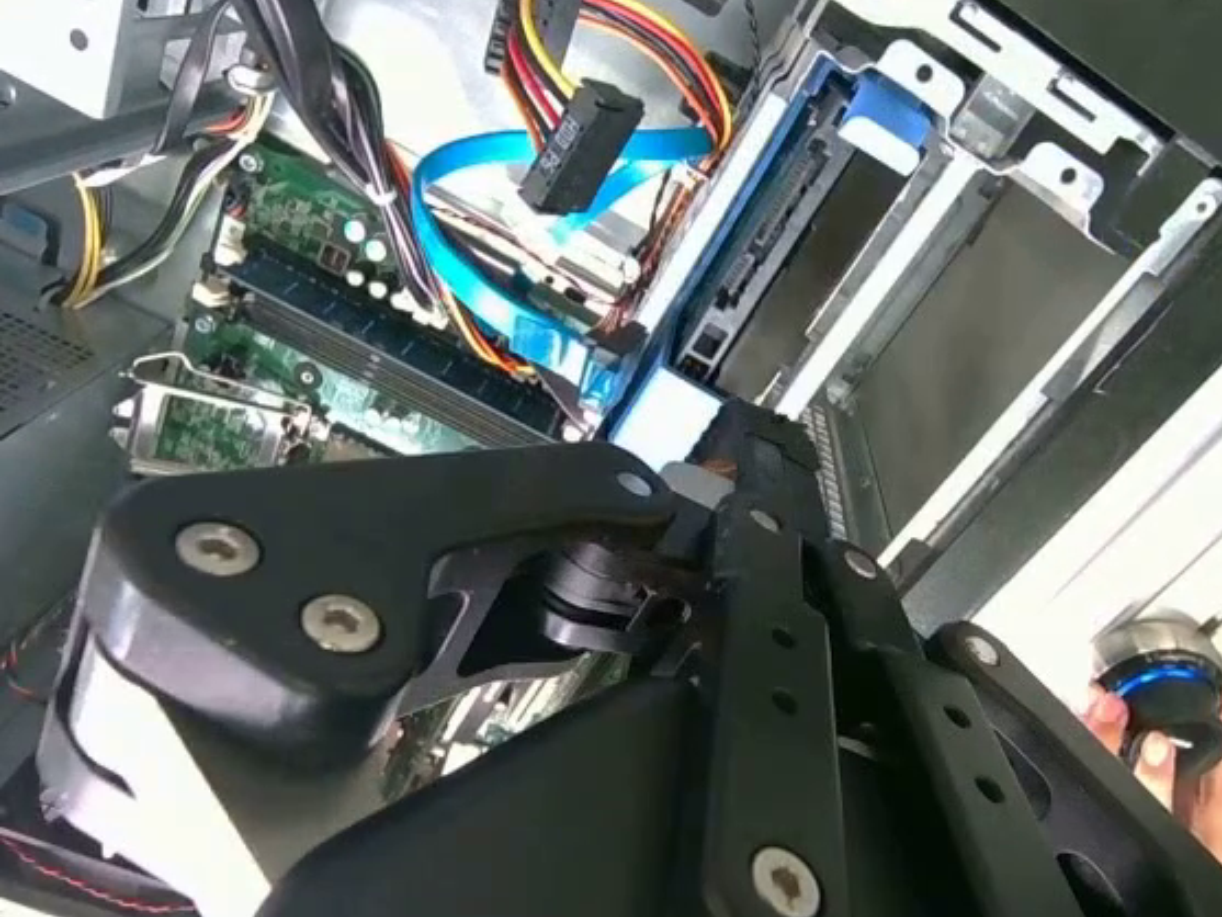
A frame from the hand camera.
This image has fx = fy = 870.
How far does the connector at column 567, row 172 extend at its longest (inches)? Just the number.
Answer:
1.0
